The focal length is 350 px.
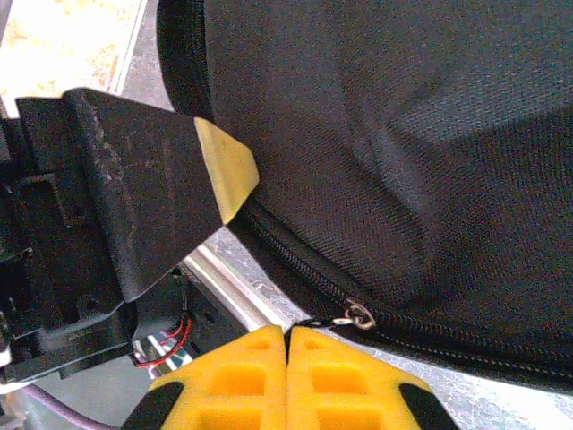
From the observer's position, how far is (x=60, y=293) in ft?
0.29

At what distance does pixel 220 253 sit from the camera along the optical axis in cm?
33.9

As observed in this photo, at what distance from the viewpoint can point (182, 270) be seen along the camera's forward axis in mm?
366

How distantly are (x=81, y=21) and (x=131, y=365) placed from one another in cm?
44.8

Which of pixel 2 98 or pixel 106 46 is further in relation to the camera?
pixel 106 46

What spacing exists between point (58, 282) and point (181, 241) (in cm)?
3.3

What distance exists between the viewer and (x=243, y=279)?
0.32 meters

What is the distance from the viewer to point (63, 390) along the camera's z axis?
1.790 ft

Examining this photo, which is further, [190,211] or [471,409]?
[471,409]

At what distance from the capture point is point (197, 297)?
0.35 metres

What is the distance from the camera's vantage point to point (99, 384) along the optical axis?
0.48 metres

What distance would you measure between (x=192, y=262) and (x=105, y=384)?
263 mm

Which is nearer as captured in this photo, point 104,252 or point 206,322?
point 104,252

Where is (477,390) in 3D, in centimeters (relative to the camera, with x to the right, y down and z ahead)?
(11.6, 11.1, 21.5)

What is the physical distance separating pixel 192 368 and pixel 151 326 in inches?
11.17

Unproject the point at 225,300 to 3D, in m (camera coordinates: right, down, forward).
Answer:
(-0.063, 0.086, 0.339)

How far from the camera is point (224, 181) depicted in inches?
4.57

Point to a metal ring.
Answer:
(360, 313)
